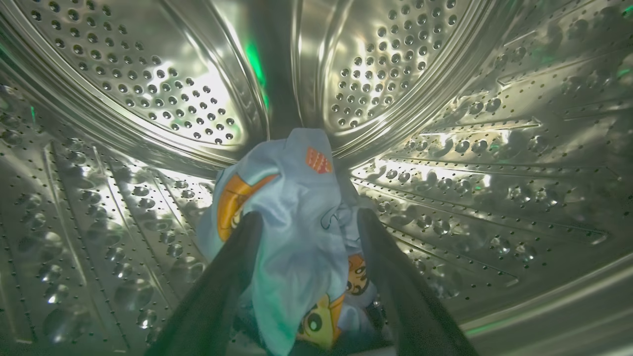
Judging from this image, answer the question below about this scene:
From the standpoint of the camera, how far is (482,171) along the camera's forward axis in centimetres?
21.7

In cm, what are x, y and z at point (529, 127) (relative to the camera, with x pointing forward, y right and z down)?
(19.4, 17.6, -5.2)

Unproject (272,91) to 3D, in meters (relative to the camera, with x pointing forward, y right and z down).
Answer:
(0.278, -0.050, -0.113)

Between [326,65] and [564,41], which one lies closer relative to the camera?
[564,41]

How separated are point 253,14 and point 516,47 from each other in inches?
9.75

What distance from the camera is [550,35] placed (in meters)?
0.19

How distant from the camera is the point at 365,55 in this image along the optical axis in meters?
0.27

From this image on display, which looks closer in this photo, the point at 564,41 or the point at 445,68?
the point at 564,41

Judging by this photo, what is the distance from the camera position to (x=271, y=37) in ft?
0.79

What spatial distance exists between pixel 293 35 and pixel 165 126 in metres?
0.18

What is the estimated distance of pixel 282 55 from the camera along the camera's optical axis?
0.25 metres

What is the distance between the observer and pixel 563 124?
172 mm

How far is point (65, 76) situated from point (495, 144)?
1.407 ft

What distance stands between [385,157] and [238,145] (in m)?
0.19

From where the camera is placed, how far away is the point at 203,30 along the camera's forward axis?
9.28 inches

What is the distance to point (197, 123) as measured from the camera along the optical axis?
29.1 cm
